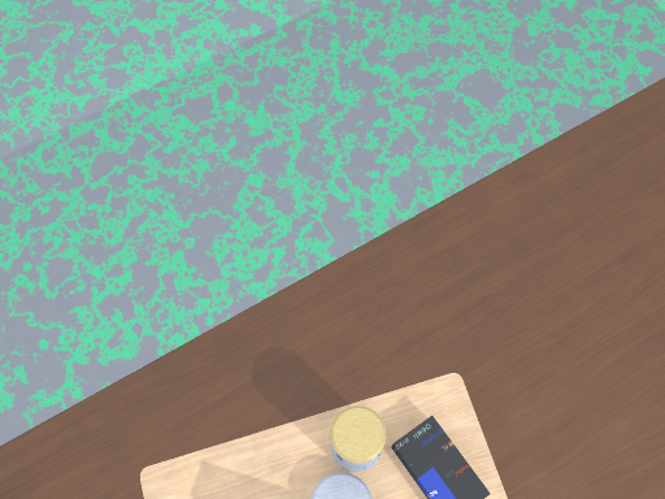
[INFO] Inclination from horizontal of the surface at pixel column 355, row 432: 0 degrees
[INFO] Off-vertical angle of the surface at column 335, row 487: 90 degrees
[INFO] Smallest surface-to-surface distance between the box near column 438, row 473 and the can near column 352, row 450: 1.3 cm
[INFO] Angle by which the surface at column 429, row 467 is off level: 0 degrees
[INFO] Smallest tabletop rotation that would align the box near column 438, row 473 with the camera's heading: 34 degrees
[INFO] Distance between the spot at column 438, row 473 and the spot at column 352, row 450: 14.1 cm
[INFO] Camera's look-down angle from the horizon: 67 degrees
